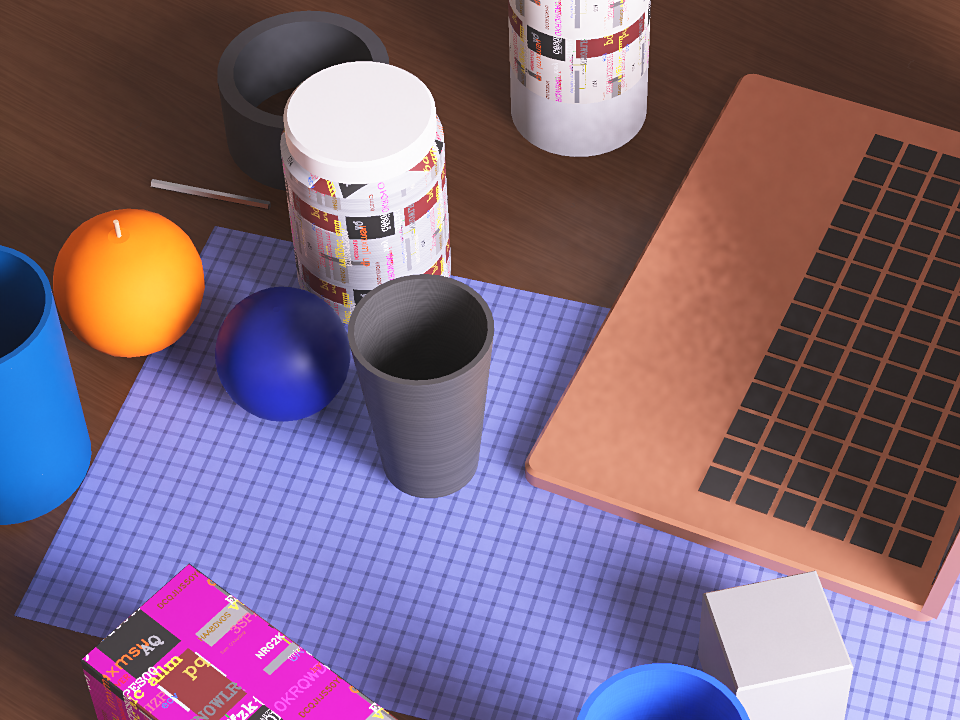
1. Is the laptop near (788, 355) nearer to the camera than the block near (777, 648), or the other way round?
The block.
2. Guess how far point (78, 175) is from the lens.
127.5 centimeters.
3. So how far is the block near (777, 648) from the jar near (364, 181)?
30.1 centimeters.
4. the depth at point (904, 642)?
106.5 centimeters.
5. Distance of the laptop near (788, 355) relative to point (900, 227)?
10.8 centimeters.
